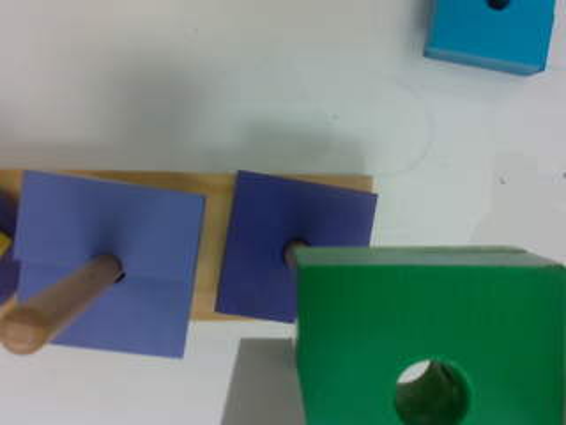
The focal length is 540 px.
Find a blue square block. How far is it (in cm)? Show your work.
Pixel: (492, 34)
Opposite edges: (432, 22), (548, 39)
Apparent size = √((548 − 432)² + (39 − 22)²) = 117 px
Physical size ≈ 6.8 cm
Distance = focal length × physical size / apparent size = 540 × 6.8 / 117 = 31.4 cm
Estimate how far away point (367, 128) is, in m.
0.331
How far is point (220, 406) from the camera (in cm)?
33.5
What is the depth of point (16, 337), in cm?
14.0
